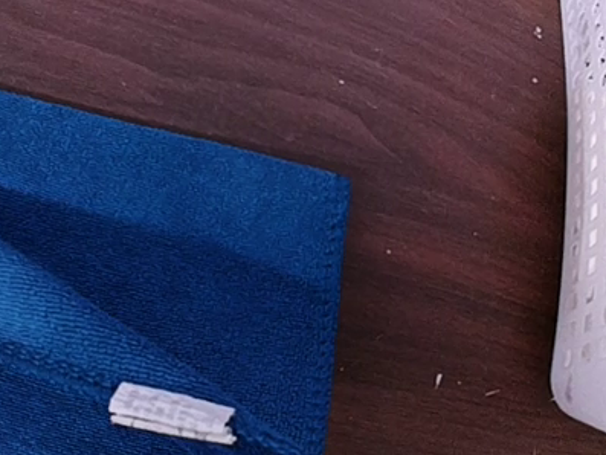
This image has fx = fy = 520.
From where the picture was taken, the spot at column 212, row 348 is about 15 centimetres away.
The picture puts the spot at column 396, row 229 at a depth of 19 centimetres.
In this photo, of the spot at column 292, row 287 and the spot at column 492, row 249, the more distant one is the spot at column 492, row 249.
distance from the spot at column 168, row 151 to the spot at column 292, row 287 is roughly 6 centimetres
